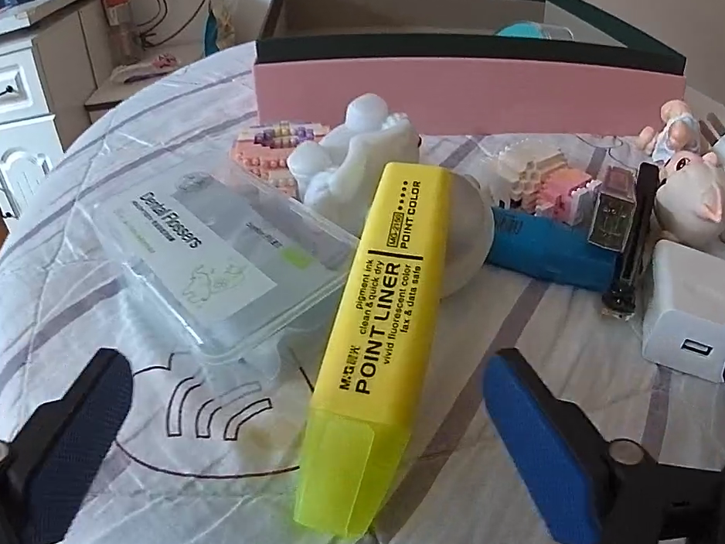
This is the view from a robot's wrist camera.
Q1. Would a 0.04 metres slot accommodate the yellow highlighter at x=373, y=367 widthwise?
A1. Yes.

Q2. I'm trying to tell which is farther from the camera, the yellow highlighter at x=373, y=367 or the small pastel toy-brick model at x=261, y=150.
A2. The small pastel toy-brick model.

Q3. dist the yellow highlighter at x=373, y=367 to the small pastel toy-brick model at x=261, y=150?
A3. 13.3 centimetres.

